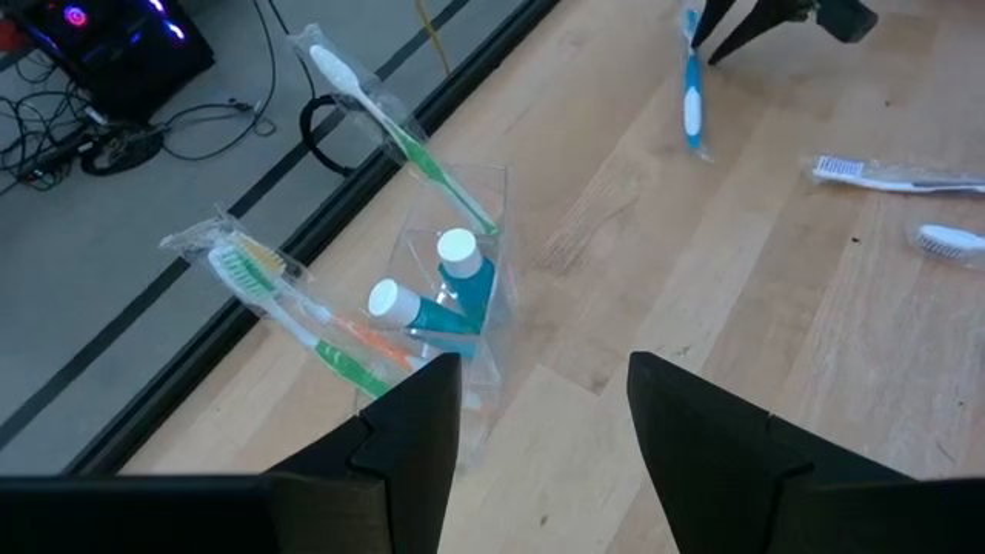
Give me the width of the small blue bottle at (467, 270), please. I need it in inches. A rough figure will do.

About 1 in, judging by the image.

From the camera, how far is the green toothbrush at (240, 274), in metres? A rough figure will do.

The depth is 0.19 m.

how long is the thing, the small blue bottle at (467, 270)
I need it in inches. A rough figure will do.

Looks like 2 in.

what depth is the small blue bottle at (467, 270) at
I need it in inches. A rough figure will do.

The camera is 11 in from the small blue bottle at (467, 270).

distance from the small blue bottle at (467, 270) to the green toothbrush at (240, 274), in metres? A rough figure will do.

0.12 m or so.

